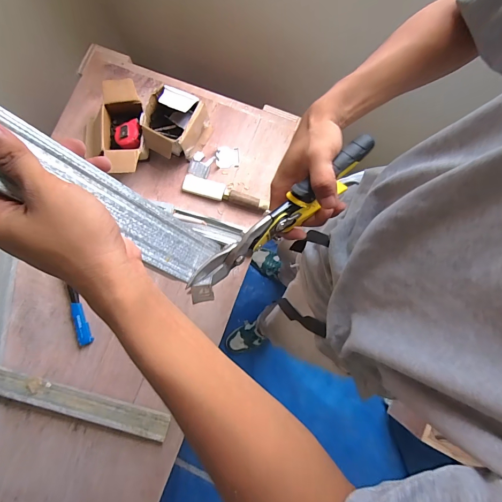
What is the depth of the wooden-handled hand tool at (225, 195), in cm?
77.6
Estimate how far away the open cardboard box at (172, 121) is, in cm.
76.1
